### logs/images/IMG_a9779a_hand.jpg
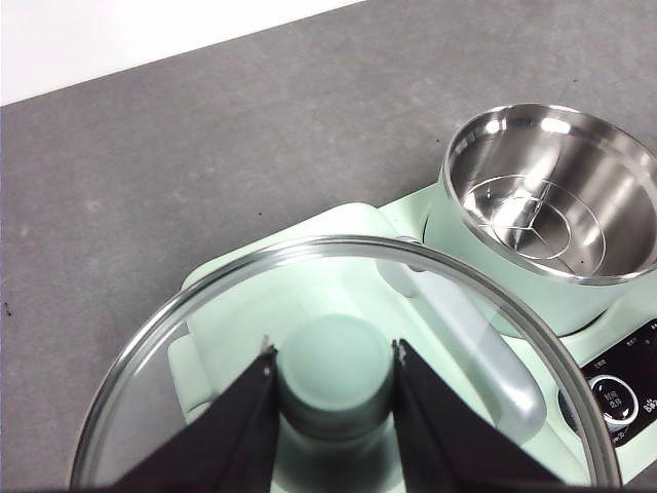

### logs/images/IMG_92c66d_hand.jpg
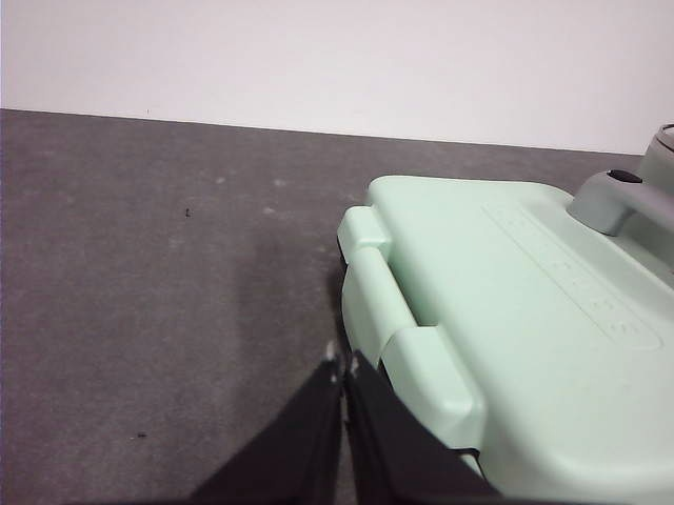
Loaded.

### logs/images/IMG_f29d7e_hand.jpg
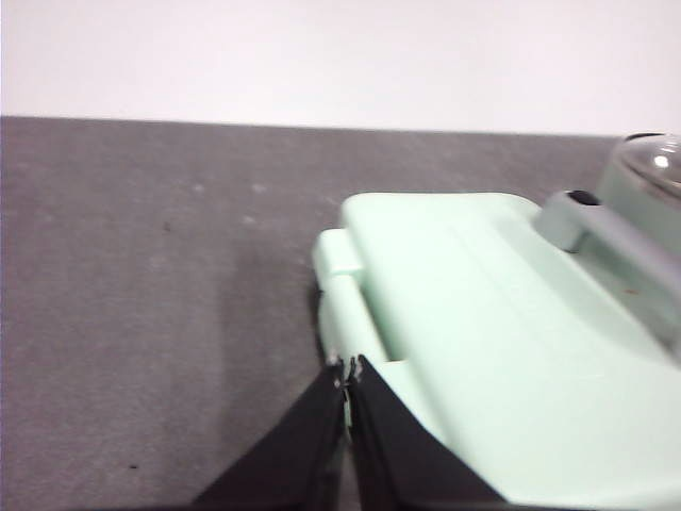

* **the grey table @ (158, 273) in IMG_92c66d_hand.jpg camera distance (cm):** 35.3
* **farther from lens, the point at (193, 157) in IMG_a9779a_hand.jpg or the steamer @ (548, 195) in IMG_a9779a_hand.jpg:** point at (193, 157) in IMG_a9779a_hand.jpg
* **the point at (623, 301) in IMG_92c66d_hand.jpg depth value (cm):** 24.0
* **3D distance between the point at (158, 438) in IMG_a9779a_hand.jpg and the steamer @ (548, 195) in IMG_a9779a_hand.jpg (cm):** 34.8
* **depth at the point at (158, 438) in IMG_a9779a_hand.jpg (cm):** 32.5
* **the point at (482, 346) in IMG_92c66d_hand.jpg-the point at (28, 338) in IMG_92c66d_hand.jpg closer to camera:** point at (482, 346) in IMG_92c66d_hand.jpg
